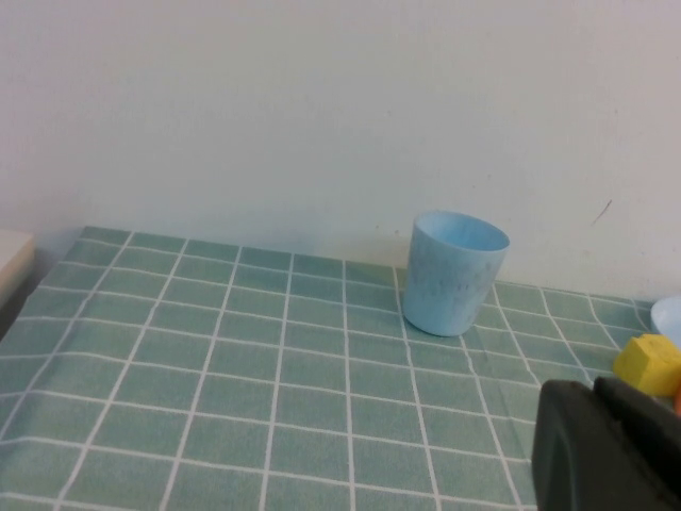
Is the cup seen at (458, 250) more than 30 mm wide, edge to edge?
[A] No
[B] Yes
B

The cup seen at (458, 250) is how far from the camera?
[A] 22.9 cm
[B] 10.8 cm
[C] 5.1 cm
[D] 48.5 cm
D

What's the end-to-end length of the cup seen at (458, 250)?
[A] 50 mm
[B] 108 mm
B

